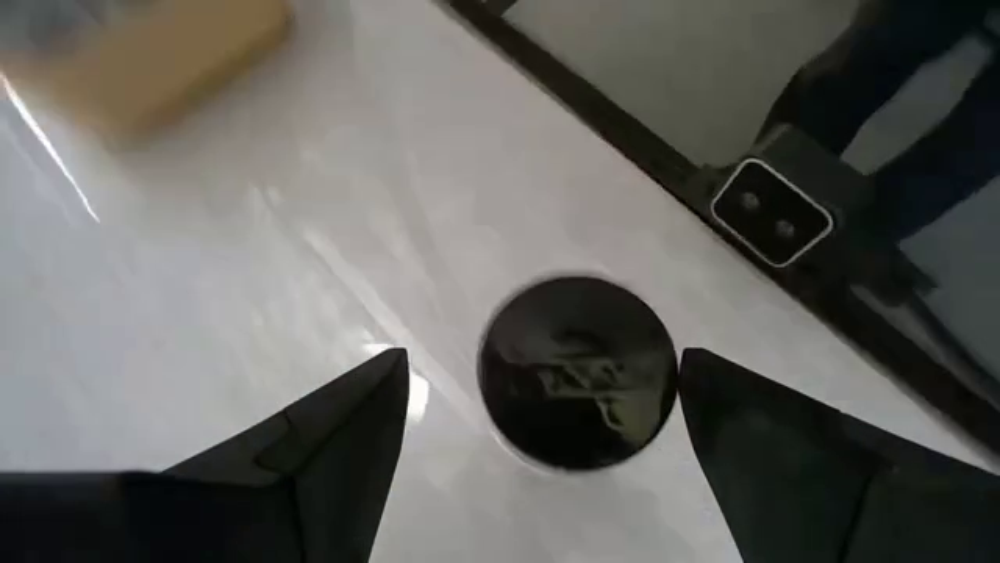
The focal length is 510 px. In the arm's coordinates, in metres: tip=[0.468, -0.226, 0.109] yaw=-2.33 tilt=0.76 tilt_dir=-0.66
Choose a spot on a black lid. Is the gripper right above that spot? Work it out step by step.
Black lid: at (578, 372)
Where the gripper would land: (550, 374)
Error right in the image ~ 0.006 m
Error up in the image ~ -0.001 m
Image right, in the arm's axes = (cos(yaw), sin(yaw)) = (cos(-2.33), sin(-2.33)) = (-0.688, -0.725)
Image up, in the arm's axes = (-sin(yaw), cos(yaw)) = (0.725, -0.688)
Move = error right * image right + error up * image up = 0.006 * (-0.688, -0.725) + (-0.001) * (0.725, -0.688) = (-0.005, -0.004) m
Goal = tip + move = (0.468, -0.226) + (-0.005, -0.004) = (0.463, -0.230) m
Length of the move = sqrt((-0.005)**2 + (-0.004)**2) = 0.006 m
Lined up (within 0.02 m)? 0.006 < 0.02, so yes
